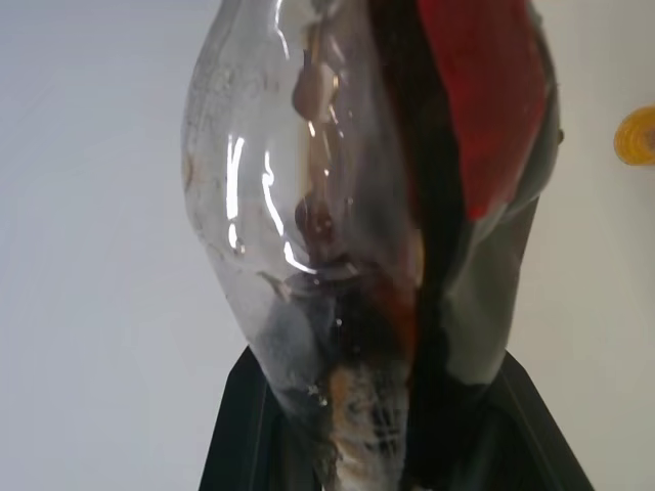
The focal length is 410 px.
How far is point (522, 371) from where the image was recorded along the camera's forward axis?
73 mm

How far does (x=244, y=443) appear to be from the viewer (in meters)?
0.059

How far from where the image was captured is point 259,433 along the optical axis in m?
0.060

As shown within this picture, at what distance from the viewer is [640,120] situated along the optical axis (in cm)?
21.8

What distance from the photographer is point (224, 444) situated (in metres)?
0.060

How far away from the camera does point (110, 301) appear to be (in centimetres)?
41.1

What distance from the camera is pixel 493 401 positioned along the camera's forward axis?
0.068m

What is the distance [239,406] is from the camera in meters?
0.064

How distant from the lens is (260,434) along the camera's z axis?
0.197 feet
